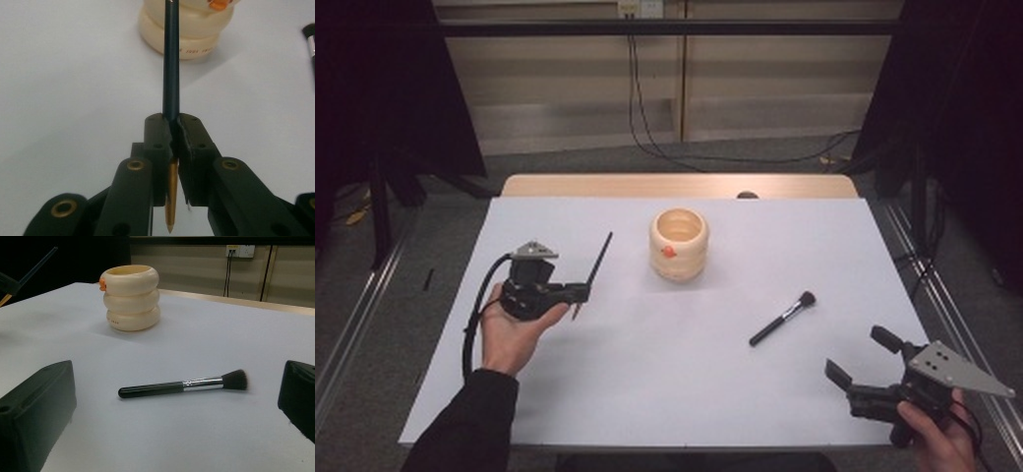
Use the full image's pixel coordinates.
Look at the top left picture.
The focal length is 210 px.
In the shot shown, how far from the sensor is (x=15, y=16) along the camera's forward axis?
230mm

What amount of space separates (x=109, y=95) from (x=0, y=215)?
0.413ft

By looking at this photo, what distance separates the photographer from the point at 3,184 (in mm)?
148

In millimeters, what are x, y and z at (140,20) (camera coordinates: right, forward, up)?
(-20, 244, 113)

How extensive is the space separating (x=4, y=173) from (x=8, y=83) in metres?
0.084

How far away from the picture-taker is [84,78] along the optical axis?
0.211 meters

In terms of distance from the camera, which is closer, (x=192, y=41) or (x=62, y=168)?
(x=62, y=168)

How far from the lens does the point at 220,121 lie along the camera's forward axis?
225mm

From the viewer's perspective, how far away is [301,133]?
24.4 cm

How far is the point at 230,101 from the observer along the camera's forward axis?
0.242m

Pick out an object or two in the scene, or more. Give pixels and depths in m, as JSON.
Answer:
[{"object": "thin dark pencil-like stick", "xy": [170, 63], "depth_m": 0.091}]

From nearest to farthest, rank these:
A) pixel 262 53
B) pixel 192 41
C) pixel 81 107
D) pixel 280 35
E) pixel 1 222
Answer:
1. pixel 1 222
2. pixel 81 107
3. pixel 192 41
4. pixel 262 53
5. pixel 280 35

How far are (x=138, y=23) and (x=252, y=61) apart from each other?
0.158 metres

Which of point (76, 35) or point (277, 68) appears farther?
point (277, 68)

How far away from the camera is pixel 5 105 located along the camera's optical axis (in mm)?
177

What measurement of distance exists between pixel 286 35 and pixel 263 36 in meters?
0.048

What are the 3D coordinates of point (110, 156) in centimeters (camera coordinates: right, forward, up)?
(-3.9, 17.8, -3.3)

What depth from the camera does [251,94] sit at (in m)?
0.255
